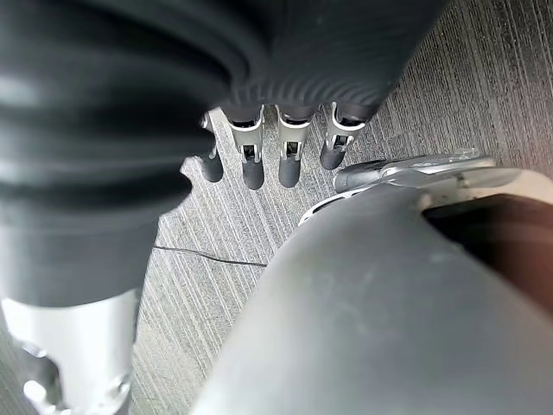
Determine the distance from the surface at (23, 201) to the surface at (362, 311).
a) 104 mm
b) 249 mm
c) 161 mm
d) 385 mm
a) 104 mm
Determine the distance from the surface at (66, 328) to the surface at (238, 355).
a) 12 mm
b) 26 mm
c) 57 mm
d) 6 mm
c) 57 mm
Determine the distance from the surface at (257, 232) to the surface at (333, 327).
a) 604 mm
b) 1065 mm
a) 604 mm
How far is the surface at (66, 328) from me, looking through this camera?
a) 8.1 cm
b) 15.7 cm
a) 8.1 cm
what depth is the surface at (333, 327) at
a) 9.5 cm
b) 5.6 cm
a) 9.5 cm
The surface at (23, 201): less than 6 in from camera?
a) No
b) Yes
b) Yes
